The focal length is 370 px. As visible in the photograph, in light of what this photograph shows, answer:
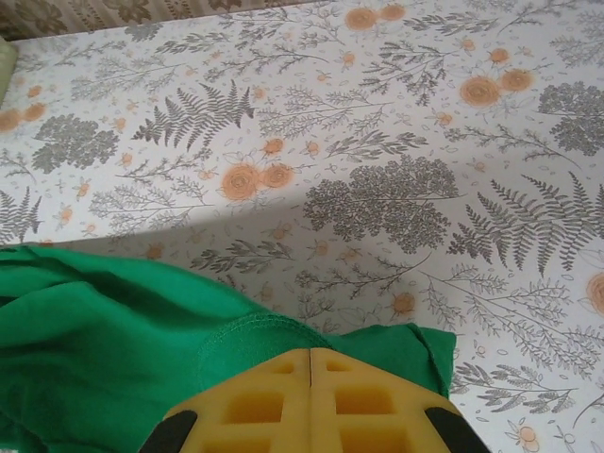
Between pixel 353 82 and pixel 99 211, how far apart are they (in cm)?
33.3

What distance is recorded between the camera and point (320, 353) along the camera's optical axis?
0.086m

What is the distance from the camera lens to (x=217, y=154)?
1.404 ft

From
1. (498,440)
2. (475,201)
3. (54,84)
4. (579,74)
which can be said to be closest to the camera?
(498,440)

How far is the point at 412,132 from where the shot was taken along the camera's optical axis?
1.304ft

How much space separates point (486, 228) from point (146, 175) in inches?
14.74

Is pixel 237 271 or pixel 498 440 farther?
pixel 237 271

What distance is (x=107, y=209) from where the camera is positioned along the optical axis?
0.425 metres

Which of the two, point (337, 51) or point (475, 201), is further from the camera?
point (337, 51)

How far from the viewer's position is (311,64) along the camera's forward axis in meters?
0.454

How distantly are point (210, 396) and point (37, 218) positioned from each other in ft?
1.568

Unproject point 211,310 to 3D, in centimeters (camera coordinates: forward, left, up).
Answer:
(32.0, 8.1, -7.3)

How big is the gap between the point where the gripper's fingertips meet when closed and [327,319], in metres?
0.253

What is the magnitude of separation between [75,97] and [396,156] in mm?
440

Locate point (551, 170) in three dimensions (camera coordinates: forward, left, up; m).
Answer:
(0.358, -0.242, 0.055)

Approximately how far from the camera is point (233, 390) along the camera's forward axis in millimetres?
71

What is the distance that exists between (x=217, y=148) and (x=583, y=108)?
39.5 cm

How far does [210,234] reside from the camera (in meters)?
0.392

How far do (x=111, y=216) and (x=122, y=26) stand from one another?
0.333 meters

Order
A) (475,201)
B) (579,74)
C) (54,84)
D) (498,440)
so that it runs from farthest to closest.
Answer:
(54,84), (579,74), (475,201), (498,440)

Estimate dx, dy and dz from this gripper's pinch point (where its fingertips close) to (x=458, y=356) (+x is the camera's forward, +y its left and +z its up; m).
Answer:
(0.219, -0.130, -0.075)

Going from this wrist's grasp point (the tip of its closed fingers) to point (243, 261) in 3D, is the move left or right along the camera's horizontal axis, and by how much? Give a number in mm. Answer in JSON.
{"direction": "left", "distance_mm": 64}

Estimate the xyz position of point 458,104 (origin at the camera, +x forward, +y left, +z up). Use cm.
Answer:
(40.1, -16.8, 13.4)

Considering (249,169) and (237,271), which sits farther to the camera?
(249,169)

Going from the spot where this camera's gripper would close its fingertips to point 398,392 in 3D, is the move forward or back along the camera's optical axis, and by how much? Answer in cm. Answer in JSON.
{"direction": "back", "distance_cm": 2.4}

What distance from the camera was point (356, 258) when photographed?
35.8cm

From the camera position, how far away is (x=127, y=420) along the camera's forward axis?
312 mm
